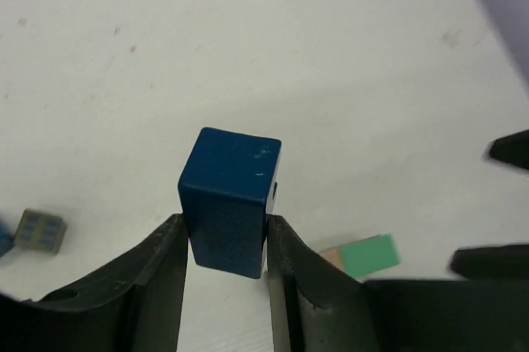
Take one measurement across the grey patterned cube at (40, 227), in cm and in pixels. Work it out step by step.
Physical span ~ 3.0 cm
Opposite edges: (35, 250), (45, 212)
Span in the image = sqrt((45 - 35)**2 + (250 - 212)**2) = 39 px
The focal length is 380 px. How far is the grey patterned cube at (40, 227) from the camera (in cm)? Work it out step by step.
Distance = focal length * physical span / span in the image = 380 * 3.0 / 39 = 29.2 cm
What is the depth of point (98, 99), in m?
0.37
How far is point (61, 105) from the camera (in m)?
0.36
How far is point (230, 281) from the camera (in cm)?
36.1
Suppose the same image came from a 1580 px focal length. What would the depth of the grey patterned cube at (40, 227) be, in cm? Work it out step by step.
Distance = focal length * physical span / span in the image = 1580 * 3.0 / 39 = 121.5 cm
